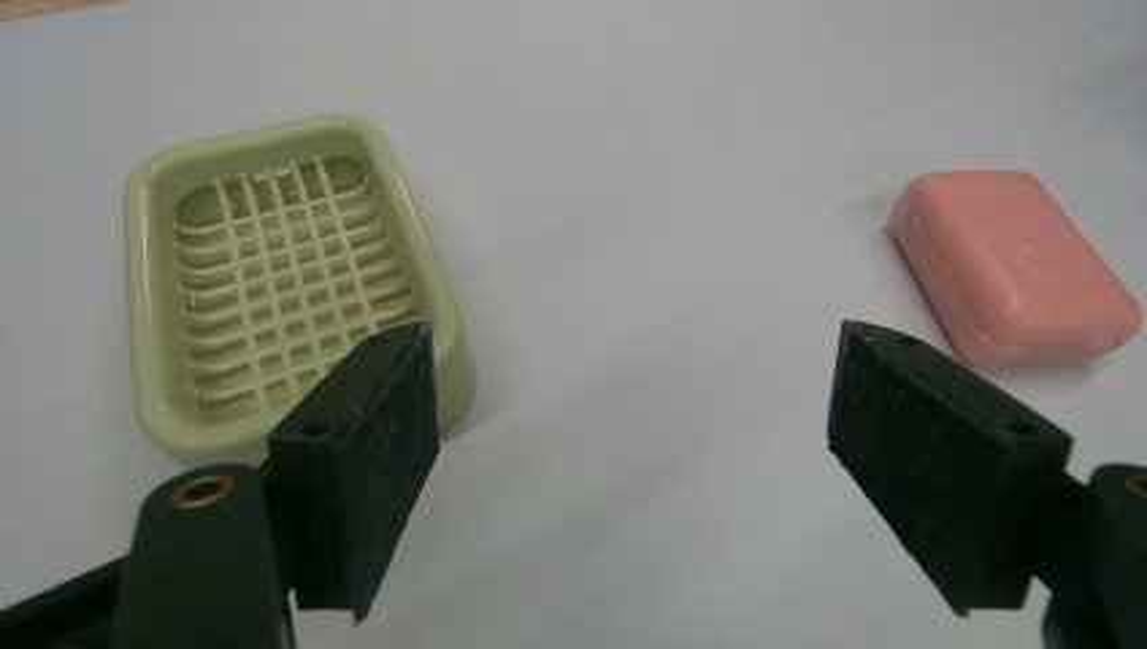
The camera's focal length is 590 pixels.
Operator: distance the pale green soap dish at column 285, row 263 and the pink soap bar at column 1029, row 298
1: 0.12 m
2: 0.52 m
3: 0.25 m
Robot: 3
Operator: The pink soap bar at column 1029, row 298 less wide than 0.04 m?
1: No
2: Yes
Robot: 1
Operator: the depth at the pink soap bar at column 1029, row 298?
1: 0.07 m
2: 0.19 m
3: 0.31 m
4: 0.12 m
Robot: 2
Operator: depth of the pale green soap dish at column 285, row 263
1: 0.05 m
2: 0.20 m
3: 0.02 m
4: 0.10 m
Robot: 2
